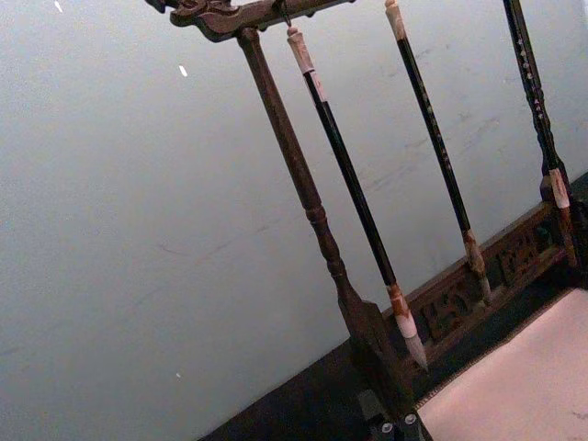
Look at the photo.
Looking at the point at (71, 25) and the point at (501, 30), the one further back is the point at (501, 30).
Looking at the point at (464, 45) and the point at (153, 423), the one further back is the point at (464, 45).
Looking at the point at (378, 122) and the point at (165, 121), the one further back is the point at (378, 122).
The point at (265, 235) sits 0.391 m from the camera.
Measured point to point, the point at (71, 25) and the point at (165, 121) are 0.106 m apart.
